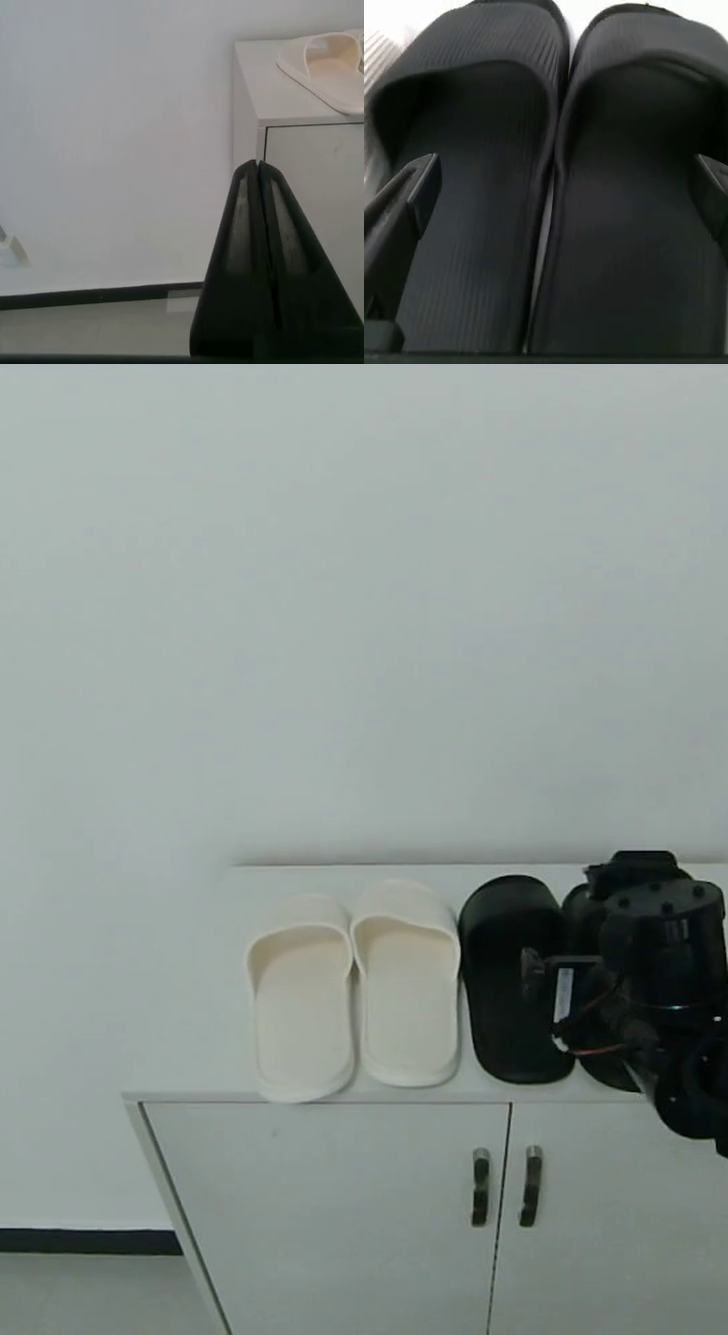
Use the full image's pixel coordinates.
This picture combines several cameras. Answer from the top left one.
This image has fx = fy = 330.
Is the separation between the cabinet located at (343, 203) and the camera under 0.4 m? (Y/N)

Y

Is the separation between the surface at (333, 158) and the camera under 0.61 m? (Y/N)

Y

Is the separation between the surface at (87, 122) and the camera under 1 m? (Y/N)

Y

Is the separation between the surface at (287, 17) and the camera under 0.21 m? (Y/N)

N

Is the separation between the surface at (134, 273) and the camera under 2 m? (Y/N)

Y

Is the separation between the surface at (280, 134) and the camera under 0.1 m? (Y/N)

N

